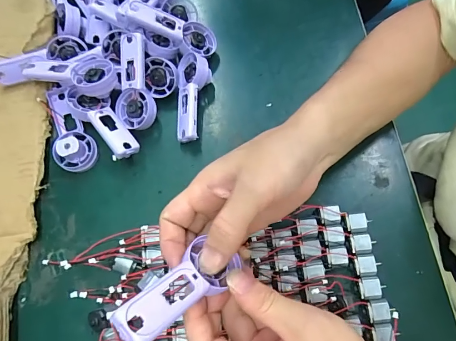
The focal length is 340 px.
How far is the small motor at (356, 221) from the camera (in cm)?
32.6
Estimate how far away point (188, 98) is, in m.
0.344
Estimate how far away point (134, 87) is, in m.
0.335
